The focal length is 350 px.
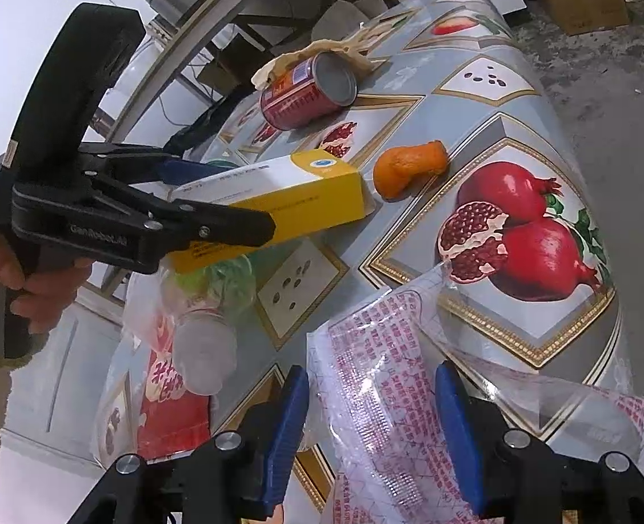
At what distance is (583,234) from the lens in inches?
5.13

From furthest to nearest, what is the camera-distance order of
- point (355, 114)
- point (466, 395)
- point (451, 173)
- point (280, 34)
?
point (280, 34) → point (355, 114) → point (451, 173) → point (466, 395)

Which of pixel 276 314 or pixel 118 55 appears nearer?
pixel 118 55

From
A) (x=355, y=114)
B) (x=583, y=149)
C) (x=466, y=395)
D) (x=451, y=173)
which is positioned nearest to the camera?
(x=466, y=395)

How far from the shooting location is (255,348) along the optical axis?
0.742 feet

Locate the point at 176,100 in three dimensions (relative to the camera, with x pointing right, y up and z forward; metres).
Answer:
(-0.740, 0.803, 1.517)

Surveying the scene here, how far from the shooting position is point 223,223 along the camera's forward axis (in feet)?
0.511

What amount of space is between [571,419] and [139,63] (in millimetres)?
1486

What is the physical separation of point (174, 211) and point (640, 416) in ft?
0.637

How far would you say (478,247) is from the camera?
0.143 m

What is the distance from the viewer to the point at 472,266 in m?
0.140

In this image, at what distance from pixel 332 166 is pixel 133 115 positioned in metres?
1.117

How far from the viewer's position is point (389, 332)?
11.6 cm

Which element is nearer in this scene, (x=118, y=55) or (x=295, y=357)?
(x=118, y=55)

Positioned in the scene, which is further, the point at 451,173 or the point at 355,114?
the point at 355,114

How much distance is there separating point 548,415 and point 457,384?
0.038 metres

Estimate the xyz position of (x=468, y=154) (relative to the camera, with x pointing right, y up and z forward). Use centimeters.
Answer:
(8.0, 6.2, 17.9)

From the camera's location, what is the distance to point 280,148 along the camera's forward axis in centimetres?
39.6

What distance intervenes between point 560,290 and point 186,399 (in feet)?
0.860

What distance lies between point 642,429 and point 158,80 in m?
1.157

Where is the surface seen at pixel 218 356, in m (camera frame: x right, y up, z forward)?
(-0.062, -0.054, 0.195)

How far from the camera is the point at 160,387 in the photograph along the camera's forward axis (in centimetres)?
29.3

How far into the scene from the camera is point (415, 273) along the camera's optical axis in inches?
6.38
